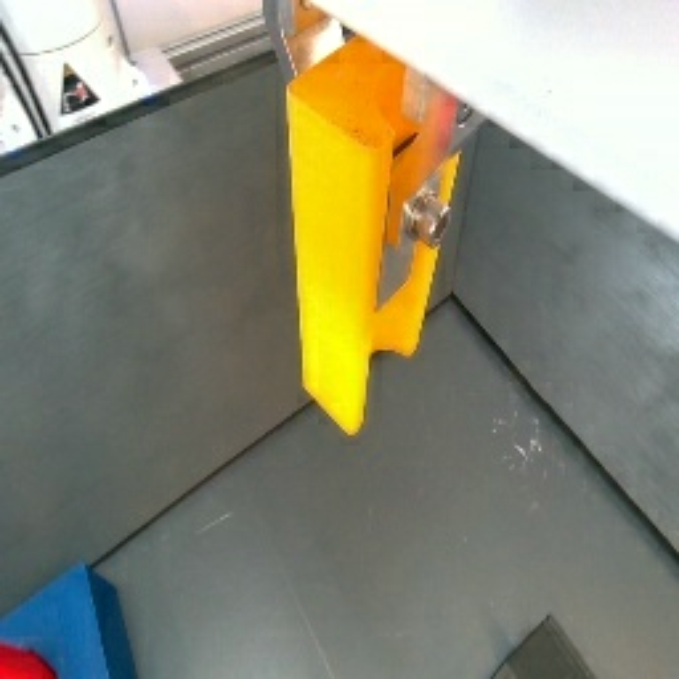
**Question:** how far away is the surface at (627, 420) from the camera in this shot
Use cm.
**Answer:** Somewhere near 33.3 cm.

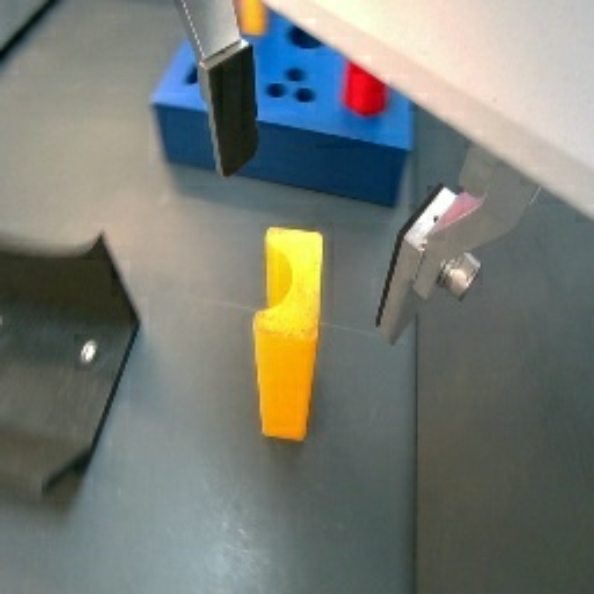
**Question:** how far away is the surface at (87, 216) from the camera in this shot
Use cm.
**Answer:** Somewhere near 32.4 cm.

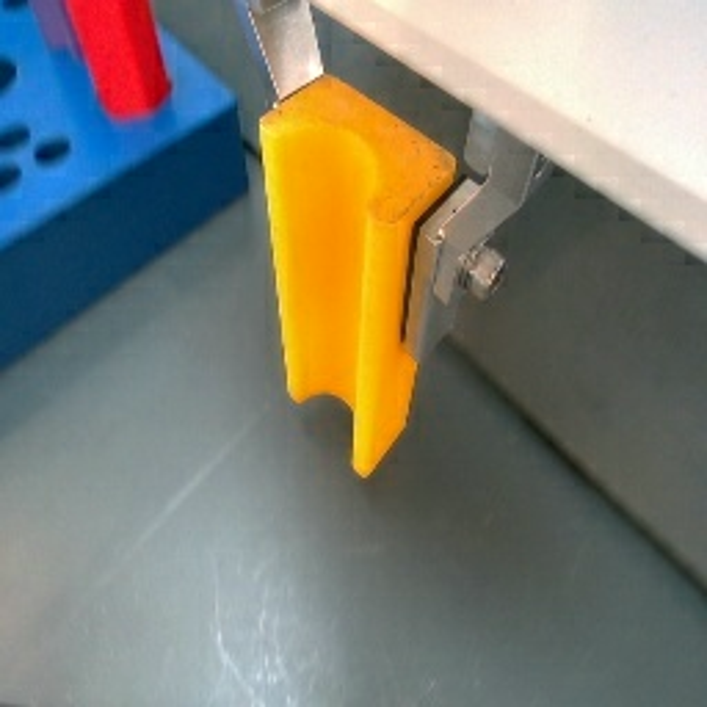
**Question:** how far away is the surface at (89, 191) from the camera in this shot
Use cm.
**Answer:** Somewhere near 21.6 cm.

